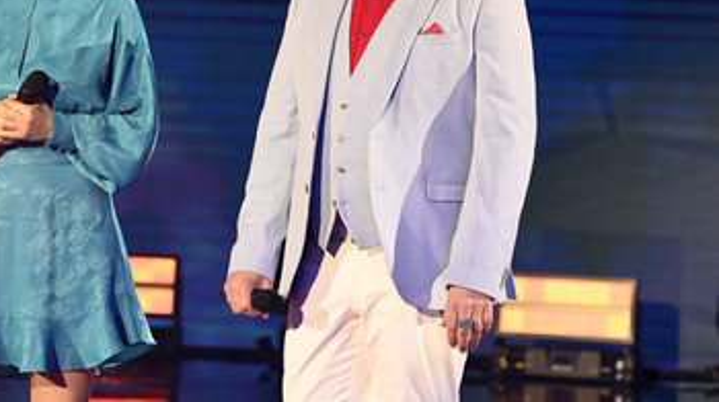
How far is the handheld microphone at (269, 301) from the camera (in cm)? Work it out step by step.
Edges: (251, 302), (287, 302)
True size across the line of sight ≈ 6.9 cm
Size in the image = 287 - 251 = 36 px
Focal length ≈ 7910 px
Depth = focal length × true size / size in the image = 7910 × 6.9 / 36 = 1516.1 cm
